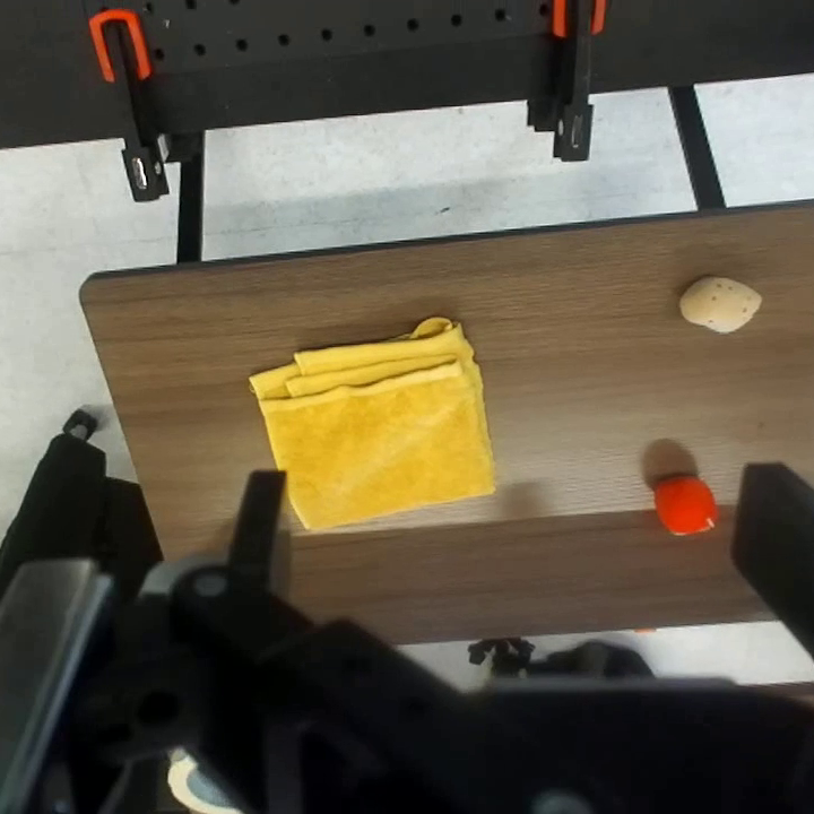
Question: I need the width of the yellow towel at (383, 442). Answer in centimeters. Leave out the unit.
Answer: 18.9

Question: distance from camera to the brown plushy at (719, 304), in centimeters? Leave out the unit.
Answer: 63.0

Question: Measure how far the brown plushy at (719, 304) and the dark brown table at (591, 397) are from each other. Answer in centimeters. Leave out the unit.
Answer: 13.0

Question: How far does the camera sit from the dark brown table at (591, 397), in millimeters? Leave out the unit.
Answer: 708

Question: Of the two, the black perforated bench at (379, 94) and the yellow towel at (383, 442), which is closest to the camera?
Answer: black perforated bench

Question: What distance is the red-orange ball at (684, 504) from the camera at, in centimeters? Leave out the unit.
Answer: 73.7

